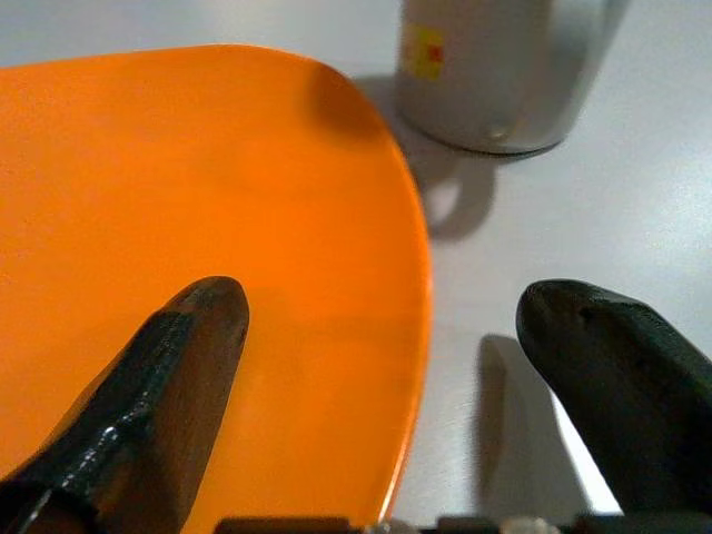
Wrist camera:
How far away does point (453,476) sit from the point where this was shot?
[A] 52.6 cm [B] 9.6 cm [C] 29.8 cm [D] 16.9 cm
B

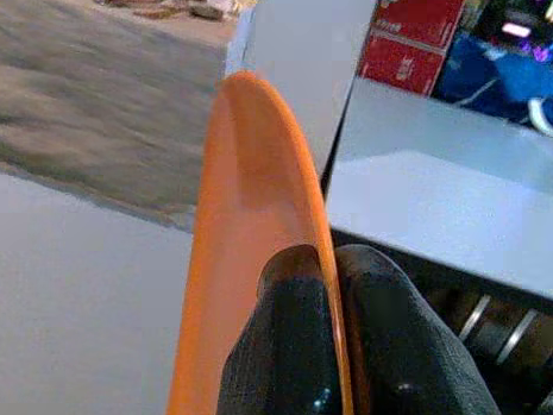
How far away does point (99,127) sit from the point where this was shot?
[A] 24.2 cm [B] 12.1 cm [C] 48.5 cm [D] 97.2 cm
C

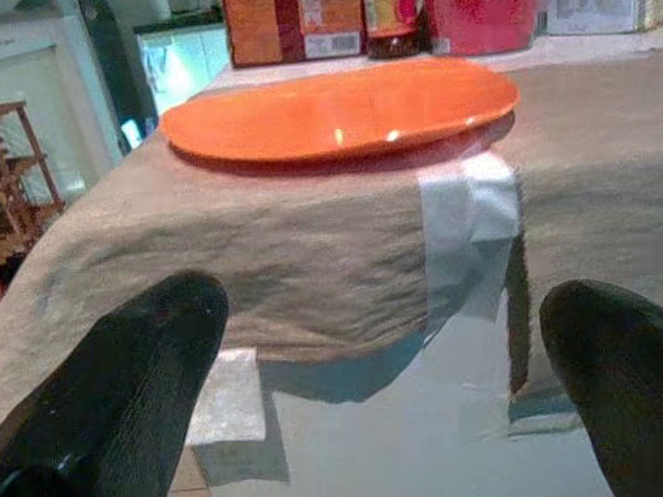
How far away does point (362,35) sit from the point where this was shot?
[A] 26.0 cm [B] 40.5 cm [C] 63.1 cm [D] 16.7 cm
C

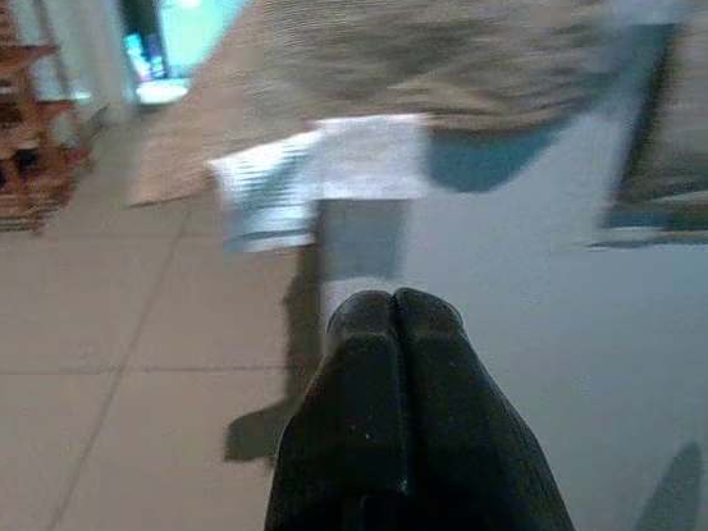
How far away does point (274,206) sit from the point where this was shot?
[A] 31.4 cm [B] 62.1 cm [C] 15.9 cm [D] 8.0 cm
A

